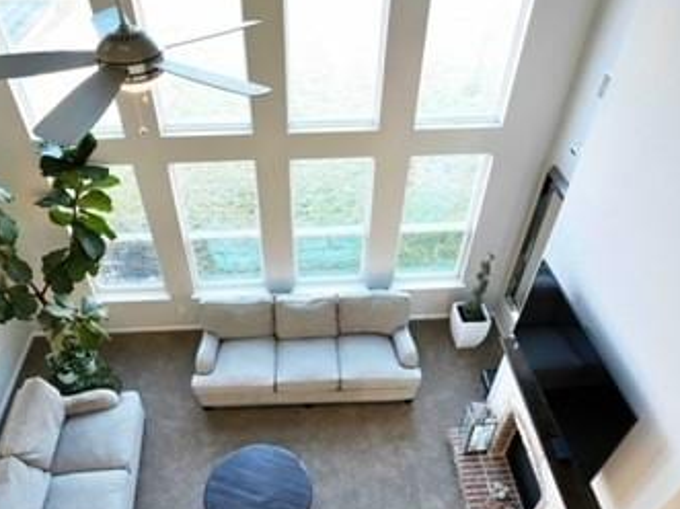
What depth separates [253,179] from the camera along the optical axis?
5.47m

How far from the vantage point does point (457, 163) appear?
18.7 feet

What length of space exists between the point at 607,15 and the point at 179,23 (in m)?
3.14

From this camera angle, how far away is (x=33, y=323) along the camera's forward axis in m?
6.15

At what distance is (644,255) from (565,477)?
57.8 inches

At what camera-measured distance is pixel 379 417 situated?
552cm

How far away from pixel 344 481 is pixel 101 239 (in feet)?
9.63

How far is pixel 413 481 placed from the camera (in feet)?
16.3

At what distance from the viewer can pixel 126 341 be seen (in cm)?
625

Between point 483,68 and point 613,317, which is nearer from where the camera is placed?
point 613,317

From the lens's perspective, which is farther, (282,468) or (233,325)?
(233,325)

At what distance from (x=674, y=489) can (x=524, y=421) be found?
5.43 feet

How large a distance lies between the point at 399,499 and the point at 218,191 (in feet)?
10.7

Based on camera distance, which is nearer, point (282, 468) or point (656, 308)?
point (656, 308)

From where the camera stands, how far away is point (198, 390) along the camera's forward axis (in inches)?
209

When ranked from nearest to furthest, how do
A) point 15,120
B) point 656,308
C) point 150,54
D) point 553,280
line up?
point 150,54, point 656,308, point 553,280, point 15,120

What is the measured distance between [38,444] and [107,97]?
11.1 feet

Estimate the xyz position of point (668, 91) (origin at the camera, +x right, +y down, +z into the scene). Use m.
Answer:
(1.61, -0.79, 3.08)

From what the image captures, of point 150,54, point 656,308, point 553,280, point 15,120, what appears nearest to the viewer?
point 150,54

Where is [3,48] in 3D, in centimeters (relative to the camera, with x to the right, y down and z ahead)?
(-260, -157, 451)

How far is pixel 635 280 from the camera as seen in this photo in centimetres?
322

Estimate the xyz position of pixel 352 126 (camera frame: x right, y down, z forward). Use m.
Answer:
(0.09, -1.09, 5.20)

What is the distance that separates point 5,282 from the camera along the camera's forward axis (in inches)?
187
